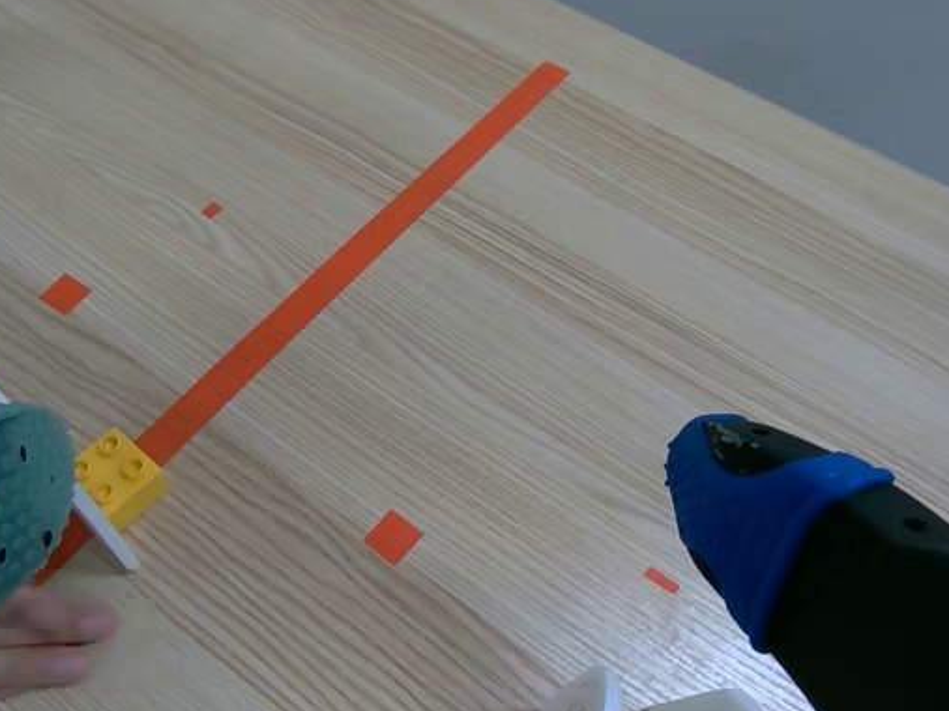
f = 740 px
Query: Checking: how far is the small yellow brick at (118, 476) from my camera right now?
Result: 318 millimeters
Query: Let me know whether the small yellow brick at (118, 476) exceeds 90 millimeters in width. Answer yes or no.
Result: no
